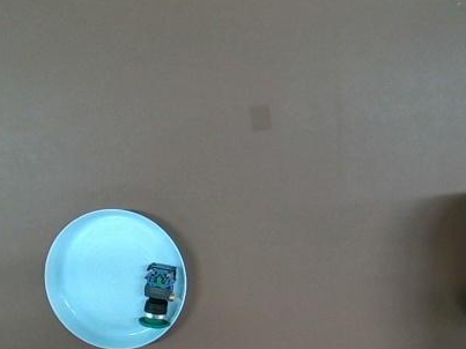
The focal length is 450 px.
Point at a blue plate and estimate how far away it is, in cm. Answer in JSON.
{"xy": [98, 260], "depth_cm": 58.8}
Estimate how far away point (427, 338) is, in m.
0.581
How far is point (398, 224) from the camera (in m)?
0.562
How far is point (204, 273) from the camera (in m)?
0.585
